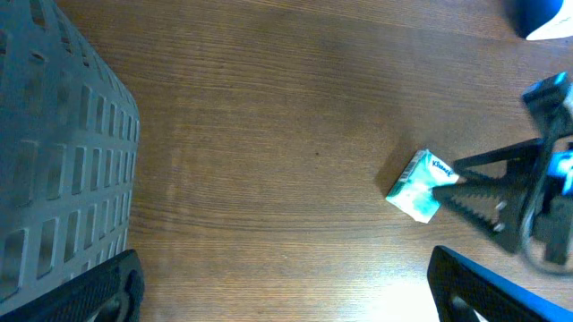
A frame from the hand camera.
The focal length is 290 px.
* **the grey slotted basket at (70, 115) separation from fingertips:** 5.4 inches
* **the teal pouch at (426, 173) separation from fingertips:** 11.7 inches
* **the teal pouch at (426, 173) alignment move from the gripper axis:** right: 6.5 inches, down: 3.6 inches
